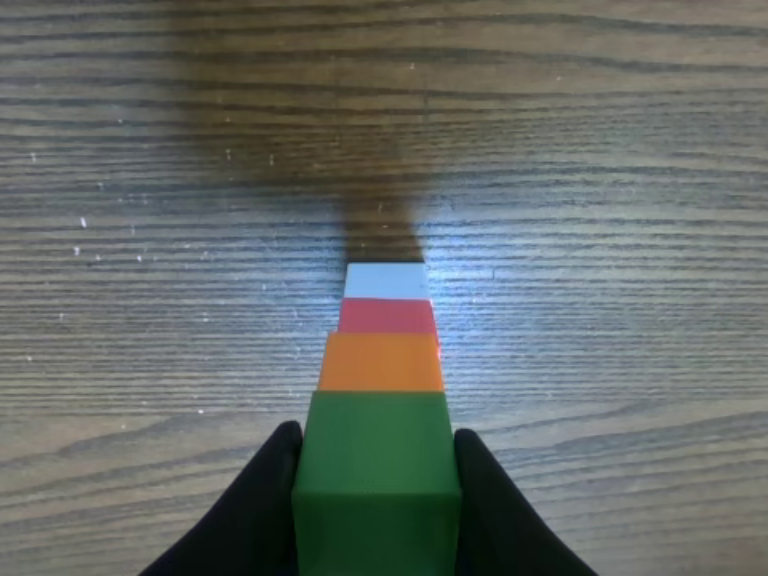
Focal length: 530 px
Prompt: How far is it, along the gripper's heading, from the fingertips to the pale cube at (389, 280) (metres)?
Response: 0.069 metres forward.

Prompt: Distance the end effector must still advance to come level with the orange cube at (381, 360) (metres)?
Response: Close to 0.015 metres.

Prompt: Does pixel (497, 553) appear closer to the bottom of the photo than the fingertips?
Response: Yes.

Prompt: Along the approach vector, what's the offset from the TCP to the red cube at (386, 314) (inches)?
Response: About 1.6 inches.

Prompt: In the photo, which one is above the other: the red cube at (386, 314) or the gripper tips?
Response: In the photo, the red cube at (386, 314) is above the gripper tips.

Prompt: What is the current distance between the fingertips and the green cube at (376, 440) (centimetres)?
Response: I estimate 1.5 centimetres.

